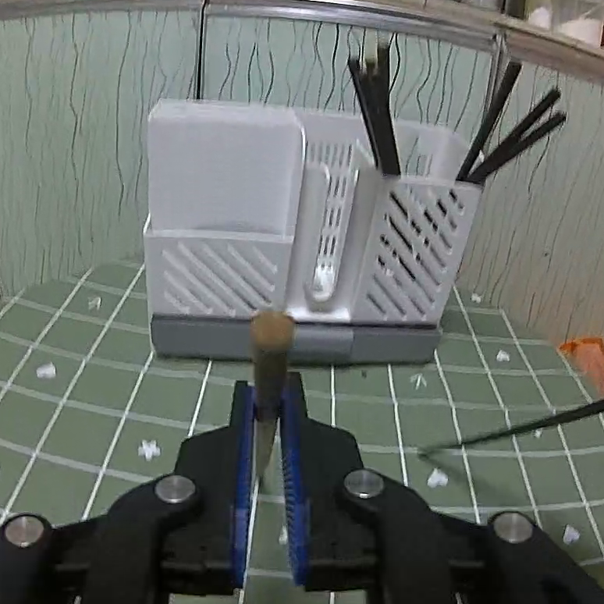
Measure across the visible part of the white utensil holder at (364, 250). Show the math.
Physical size ~ 16.5 cm
Opposite edges: (307, 322), (317, 112)
Size in pixels = sqrt((317 - 307)**2 + (322 - 112)**2) = 210 px
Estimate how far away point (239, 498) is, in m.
0.08
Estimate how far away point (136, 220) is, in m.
0.82
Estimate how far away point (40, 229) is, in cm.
85.4
